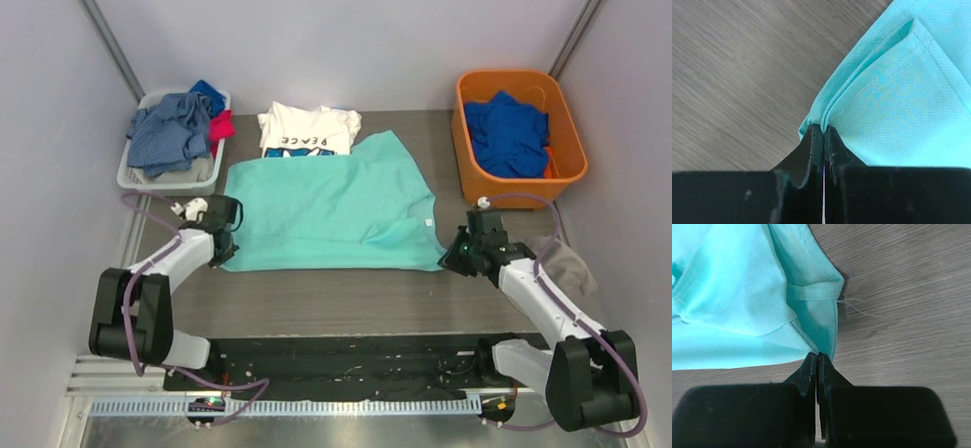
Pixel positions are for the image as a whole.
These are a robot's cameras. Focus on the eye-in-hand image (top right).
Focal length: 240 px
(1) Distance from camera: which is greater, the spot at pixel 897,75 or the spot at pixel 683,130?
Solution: the spot at pixel 683,130
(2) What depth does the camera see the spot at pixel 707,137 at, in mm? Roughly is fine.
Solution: ~177 millimeters
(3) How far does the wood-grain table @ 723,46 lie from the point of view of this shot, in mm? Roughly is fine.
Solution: ~154 millimeters
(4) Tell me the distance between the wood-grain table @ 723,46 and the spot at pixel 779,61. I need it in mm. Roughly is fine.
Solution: ~37 millimeters
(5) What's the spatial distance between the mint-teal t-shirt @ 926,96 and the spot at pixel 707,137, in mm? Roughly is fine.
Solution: ~154 millimeters
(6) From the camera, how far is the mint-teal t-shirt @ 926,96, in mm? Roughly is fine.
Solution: ~153 millimeters
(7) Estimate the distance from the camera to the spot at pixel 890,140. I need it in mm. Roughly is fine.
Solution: ~165 millimeters
